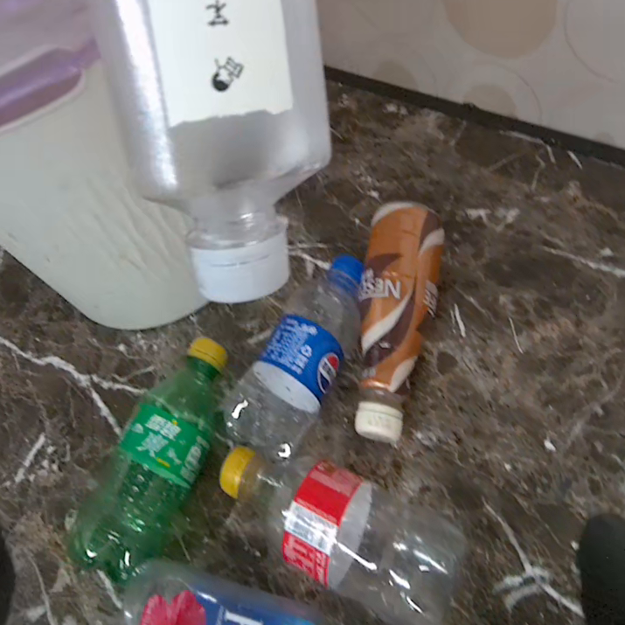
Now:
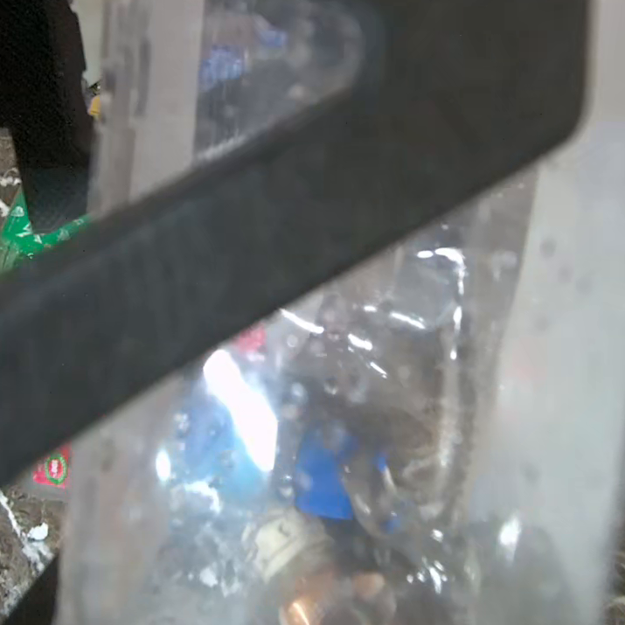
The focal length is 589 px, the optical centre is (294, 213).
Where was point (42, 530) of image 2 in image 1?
out of view
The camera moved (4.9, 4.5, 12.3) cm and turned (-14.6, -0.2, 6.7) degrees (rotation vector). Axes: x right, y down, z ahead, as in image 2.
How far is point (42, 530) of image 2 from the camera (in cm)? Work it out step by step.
In image 1: out of view, so can't triangulate
Estimated depth ≈ 30.9 cm
